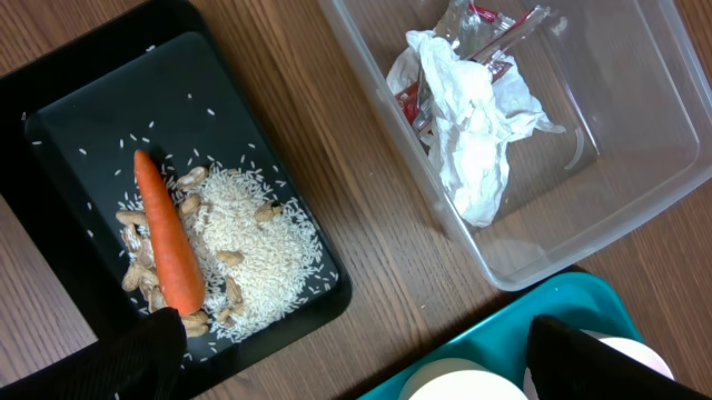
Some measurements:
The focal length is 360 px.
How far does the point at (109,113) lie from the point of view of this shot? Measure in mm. 291 mm
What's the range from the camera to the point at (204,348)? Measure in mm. 309 mm
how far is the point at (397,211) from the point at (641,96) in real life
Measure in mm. 200 mm
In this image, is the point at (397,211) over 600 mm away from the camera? No
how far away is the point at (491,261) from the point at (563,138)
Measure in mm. 128 mm
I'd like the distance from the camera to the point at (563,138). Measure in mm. 322 mm
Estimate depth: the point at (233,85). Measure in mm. 291 mm
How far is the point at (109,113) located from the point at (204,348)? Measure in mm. 211 mm
